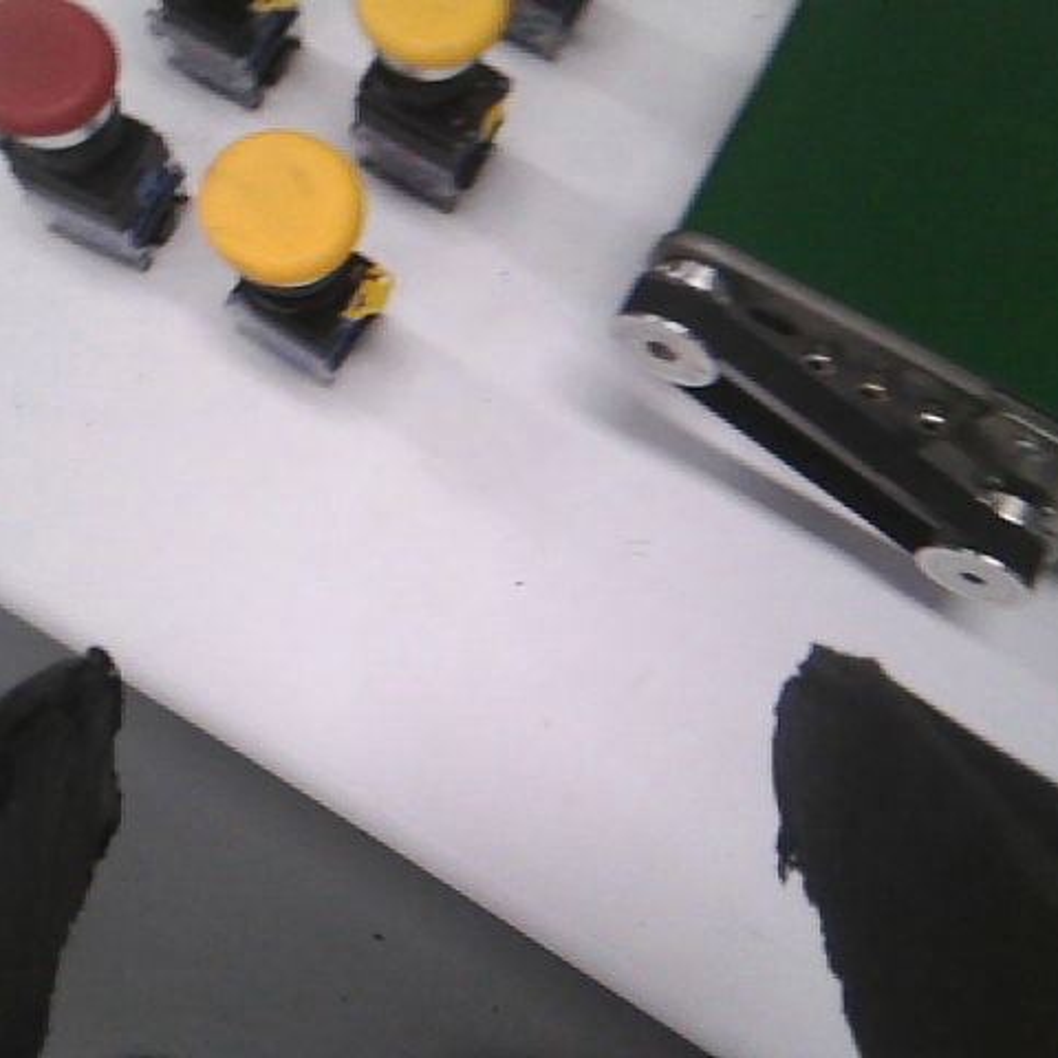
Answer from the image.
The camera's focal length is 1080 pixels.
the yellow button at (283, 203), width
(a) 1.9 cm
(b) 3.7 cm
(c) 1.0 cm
b
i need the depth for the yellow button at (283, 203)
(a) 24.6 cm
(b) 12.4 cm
a
